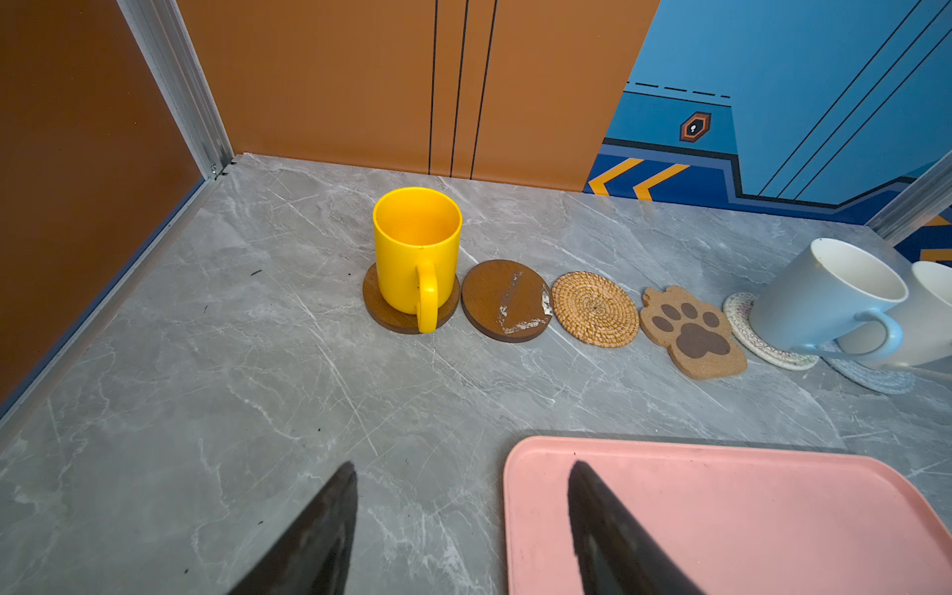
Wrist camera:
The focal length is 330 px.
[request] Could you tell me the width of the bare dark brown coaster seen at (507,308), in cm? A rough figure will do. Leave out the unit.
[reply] 10
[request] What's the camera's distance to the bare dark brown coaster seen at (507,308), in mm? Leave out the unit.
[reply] 377
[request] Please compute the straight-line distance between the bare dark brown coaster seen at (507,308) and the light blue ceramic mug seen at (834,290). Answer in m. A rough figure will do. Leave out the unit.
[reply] 0.31
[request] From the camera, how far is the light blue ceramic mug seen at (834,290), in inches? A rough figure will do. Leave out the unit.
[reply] 13
